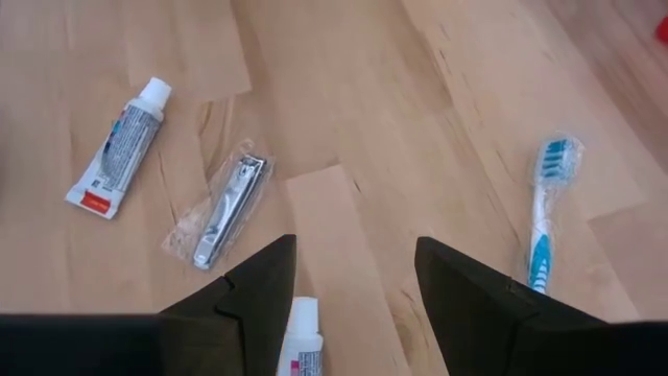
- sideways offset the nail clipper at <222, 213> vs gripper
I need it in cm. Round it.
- left: 8 cm
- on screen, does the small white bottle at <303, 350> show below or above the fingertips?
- below
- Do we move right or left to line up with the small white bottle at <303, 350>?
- left
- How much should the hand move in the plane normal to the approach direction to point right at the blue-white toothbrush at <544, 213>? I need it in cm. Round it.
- right: 12 cm, down: 3 cm
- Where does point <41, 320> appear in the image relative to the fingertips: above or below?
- below
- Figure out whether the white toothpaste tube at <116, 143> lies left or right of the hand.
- left
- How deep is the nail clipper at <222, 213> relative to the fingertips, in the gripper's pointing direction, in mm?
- approximately 103 mm
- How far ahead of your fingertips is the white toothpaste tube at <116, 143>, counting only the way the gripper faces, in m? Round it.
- approximately 0.13 m
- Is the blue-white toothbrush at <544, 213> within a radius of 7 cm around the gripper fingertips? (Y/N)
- N
